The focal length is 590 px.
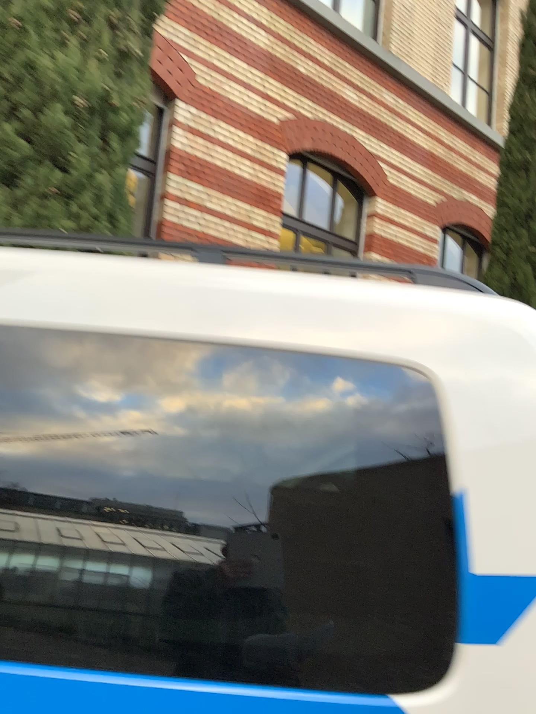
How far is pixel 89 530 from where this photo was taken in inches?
36.0

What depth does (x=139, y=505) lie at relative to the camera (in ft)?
3.07

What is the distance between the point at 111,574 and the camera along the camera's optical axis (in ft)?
3.02

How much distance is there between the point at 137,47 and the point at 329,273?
327 cm

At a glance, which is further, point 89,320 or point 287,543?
point 89,320

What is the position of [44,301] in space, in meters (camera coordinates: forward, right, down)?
(1.09, -0.41, -0.09)

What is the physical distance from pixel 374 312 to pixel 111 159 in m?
3.00

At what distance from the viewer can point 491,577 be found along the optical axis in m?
0.92

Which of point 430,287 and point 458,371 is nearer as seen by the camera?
point 458,371

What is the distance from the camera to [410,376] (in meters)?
1.06

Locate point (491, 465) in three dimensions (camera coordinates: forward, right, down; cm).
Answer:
(99, 37, 19)

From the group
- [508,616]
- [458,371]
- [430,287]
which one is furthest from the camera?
[430,287]

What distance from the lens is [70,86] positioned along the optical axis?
3508mm

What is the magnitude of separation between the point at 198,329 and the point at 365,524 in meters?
0.44

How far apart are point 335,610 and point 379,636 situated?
77mm

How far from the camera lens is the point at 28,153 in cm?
344

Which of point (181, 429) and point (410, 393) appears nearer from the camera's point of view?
point (181, 429)

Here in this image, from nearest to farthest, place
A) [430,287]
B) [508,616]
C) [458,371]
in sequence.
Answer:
1. [508,616]
2. [458,371]
3. [430,287]

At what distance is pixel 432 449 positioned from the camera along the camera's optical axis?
3.20 ft

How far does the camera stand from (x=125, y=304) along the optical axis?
1094 mm

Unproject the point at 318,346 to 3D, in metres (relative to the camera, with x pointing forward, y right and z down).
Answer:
(1.06, 0.09, -0.01)

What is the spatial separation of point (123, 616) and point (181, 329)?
1.58 feet

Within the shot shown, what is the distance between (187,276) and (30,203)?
2.72 m
